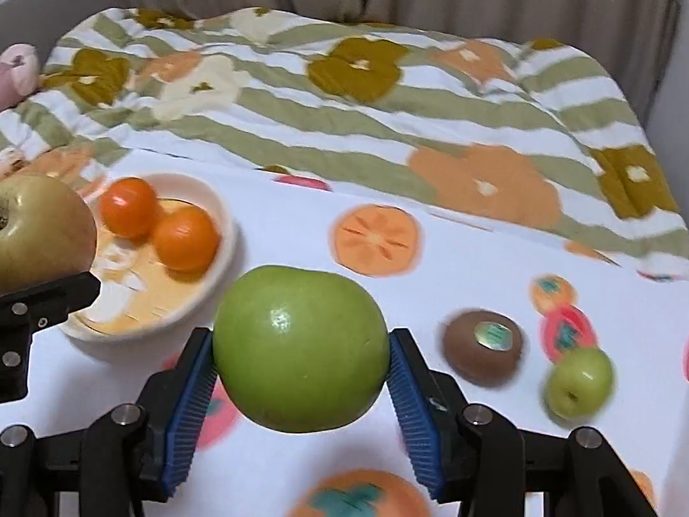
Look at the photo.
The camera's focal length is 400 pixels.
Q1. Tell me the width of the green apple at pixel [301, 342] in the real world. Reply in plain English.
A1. My estimate is 5 cm.

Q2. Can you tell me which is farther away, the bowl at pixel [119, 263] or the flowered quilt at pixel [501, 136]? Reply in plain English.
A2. Probably the flowered quilt.

